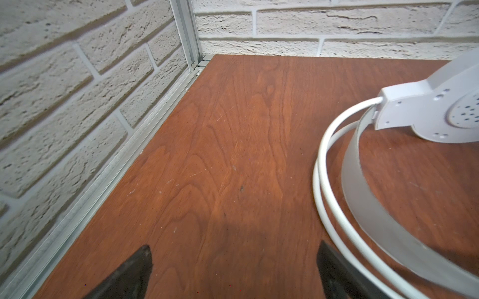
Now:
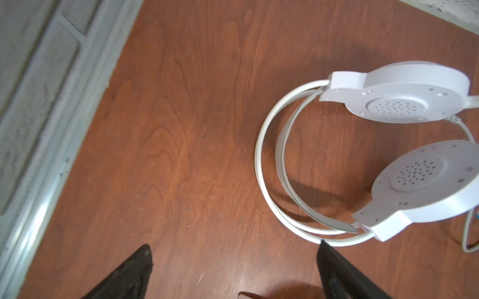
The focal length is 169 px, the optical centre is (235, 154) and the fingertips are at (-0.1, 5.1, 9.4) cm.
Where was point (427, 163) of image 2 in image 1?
out of view
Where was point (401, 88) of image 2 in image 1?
out of view
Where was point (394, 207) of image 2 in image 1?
out of view
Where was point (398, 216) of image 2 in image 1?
out of view
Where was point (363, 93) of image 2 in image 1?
[436, 99]
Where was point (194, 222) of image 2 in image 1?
out of view
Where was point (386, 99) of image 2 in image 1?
[475, 93]
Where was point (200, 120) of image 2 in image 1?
[235, 171]
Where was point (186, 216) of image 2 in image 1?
out of view
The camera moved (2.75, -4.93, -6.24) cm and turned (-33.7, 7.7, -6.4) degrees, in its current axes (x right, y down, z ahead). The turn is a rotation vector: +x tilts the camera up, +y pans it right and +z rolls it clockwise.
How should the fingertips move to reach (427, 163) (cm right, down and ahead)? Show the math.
Match in image 1: out of view, so can't triangulate
Depth ≈ 18.4 cm
Right of the camera ≈ 21.0 cm
Down from the camera ≈ 0.8 cm
From the fingertips = (right, down, depth) - fingertips = (21.0, 0.8, 18.4) - (-0.1, 5.1, 9.4) = (21.1, -4.3, 9.0) cm
If I closed now, would that point be between the fingertips? no
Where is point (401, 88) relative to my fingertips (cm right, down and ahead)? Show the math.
Match in image 1: out of view, so can't triangulate
Depth ≈ 16.4 cm
Right of the camera ≈ 16.2 cm
Down from the camera ≈ -6.1 cm
From the fingertips = (right, down, depth) - fingertips = (16.2, -6.1, 16.4) - (-0.1, 5.1, 9.4) = (16.3, -11.2, 7.0) cm
If I closed now, would that point be between the fingertips? no
